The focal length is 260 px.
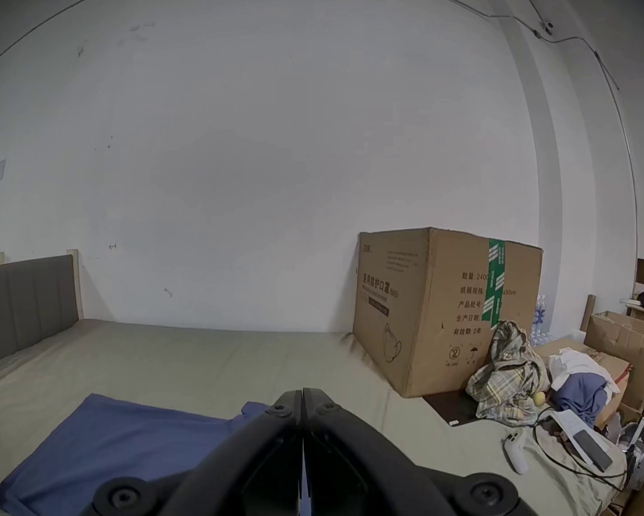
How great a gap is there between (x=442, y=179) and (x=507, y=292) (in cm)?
81.1

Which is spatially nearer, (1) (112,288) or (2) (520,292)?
(2) (520,292)

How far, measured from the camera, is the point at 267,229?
1165mm

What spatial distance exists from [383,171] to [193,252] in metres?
1.02

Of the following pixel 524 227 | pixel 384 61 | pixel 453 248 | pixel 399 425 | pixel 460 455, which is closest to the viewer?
pixel 460 455

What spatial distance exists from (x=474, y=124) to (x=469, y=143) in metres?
0.17

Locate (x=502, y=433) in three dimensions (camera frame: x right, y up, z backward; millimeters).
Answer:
(482, -436, -446)

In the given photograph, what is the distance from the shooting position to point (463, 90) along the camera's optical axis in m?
1.30

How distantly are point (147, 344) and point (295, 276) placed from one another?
28.83 inches

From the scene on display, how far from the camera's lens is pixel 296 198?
1.18 metres

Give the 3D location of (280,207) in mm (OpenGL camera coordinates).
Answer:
(-191, 237, -1169)

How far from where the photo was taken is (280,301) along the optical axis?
119.6cm

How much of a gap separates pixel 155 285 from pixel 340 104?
130.5 centimetres

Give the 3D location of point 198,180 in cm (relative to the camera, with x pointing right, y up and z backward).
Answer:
(-58.1, 38.2, -109.3)

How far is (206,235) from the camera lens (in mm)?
1118

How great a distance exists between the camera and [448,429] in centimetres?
50.1

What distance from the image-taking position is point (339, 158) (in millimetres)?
1199

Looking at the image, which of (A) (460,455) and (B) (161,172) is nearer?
(A) (460,455)

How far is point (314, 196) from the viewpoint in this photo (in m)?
1.19

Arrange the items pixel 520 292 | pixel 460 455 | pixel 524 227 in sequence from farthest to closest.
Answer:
pixel 524 227 → pixel 520 292 → pixel 460 455

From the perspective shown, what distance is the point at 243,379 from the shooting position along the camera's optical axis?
0.70 meters

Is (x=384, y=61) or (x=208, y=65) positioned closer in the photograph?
(x=208, y=65)

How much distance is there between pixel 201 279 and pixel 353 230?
77.0 cm
